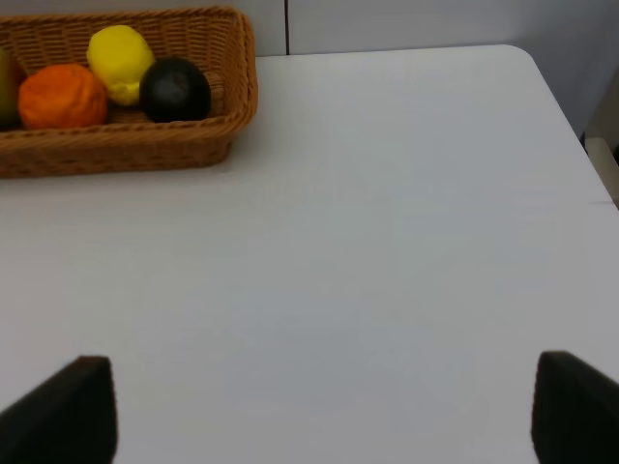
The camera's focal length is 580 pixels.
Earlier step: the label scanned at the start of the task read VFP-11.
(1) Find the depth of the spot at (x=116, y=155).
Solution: 49.9 centimeters.
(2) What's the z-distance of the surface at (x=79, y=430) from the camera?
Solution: 10.3 centimeters.
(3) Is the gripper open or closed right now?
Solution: It's open.
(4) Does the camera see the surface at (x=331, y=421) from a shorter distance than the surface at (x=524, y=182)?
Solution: Yes.
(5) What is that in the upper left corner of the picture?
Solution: It's a brown woven basket with several colorful rounded items in it.
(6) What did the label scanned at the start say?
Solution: VFP-11
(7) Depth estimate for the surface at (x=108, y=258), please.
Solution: 46.3 centimeters.
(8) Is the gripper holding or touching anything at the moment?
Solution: No, there is nothing between its fingers and it isn't visibly touching anything.
